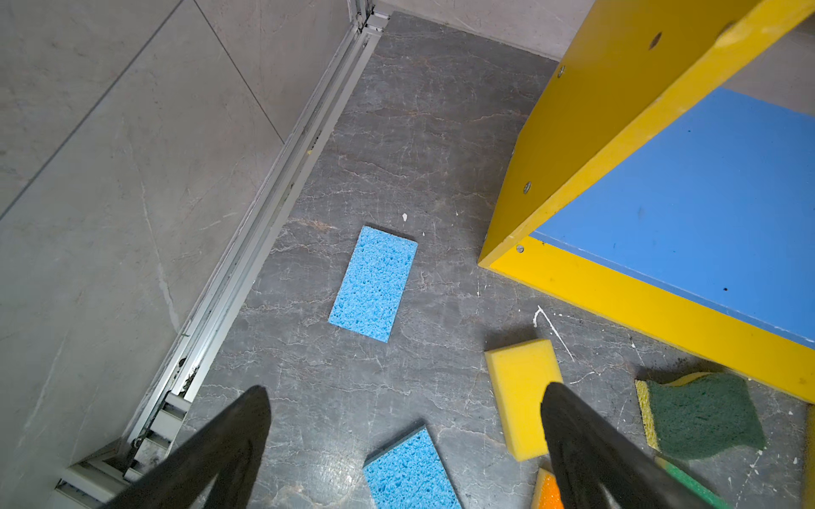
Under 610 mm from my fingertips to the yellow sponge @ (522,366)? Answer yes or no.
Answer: yes
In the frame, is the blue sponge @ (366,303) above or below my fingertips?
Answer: above
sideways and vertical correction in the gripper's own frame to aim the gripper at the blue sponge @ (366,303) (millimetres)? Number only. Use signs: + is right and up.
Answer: (-46, -128)
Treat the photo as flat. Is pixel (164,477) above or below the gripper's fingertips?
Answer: below
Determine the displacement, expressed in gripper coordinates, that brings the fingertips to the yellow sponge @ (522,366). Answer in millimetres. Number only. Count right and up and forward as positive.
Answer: (128, -164, 157)
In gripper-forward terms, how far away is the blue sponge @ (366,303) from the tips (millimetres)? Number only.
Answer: 216
